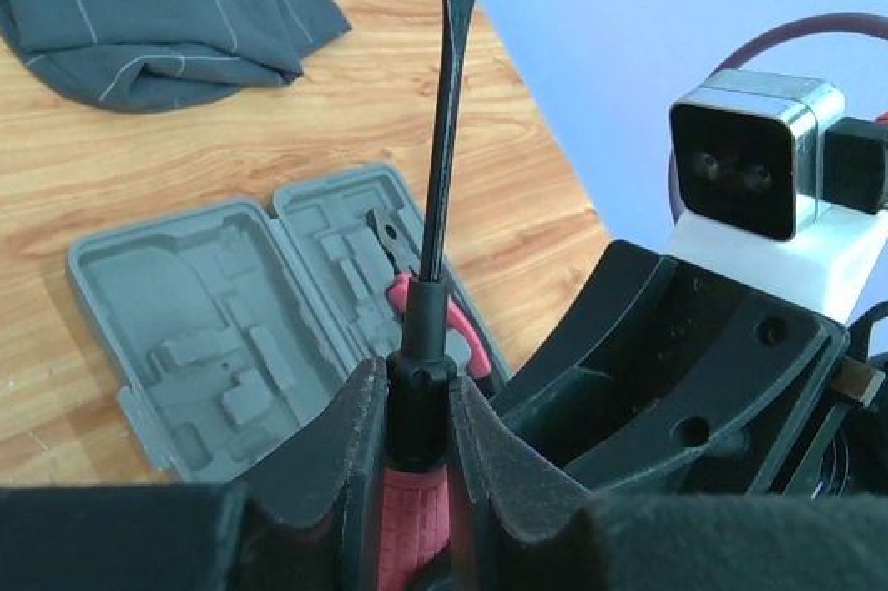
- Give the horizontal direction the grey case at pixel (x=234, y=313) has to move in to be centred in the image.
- right
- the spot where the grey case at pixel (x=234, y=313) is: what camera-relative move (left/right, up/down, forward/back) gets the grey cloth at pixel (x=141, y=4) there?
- right 63 millimetres, then down 189 millimetres, then back 16 millimetres
